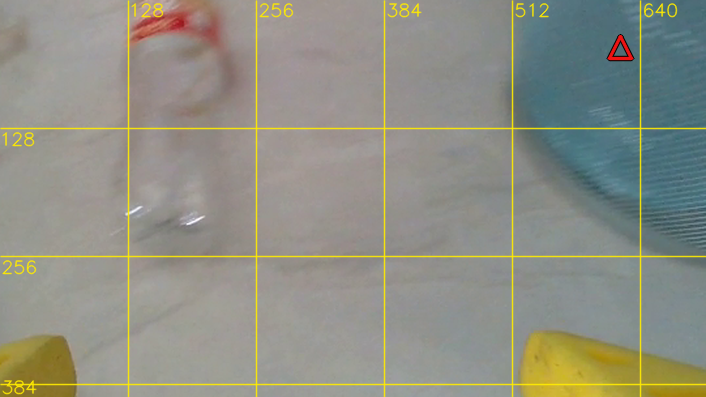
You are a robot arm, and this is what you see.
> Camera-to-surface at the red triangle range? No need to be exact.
8 in.
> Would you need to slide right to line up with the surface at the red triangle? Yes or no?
Yes.
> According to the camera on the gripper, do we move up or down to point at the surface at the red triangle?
Up.
